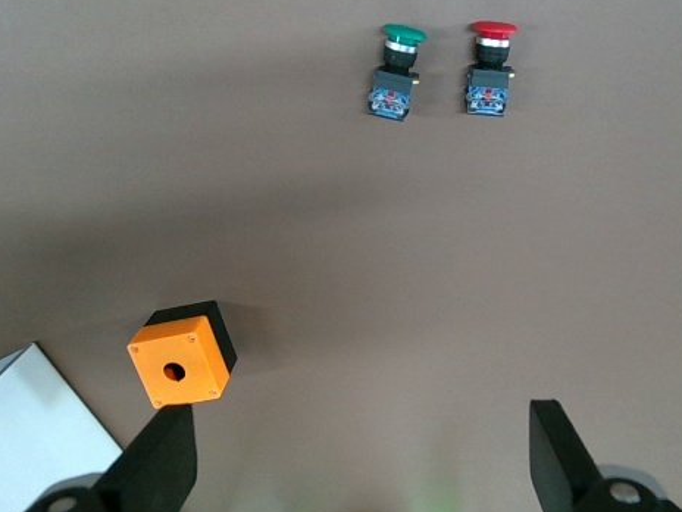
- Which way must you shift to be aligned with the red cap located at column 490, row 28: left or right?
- Right.
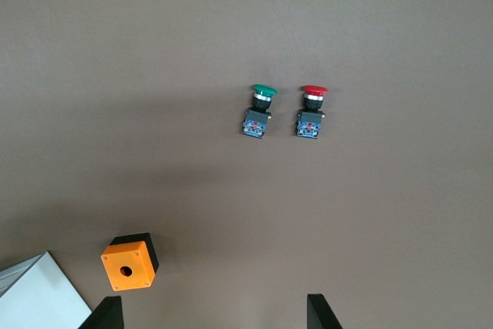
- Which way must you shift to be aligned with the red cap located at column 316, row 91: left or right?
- Right.
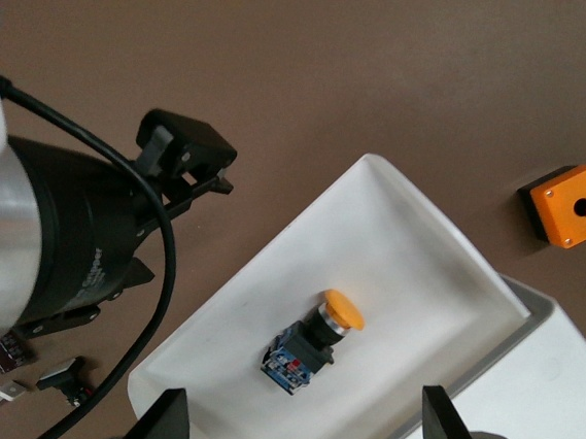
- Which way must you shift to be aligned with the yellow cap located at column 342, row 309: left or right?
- Right.
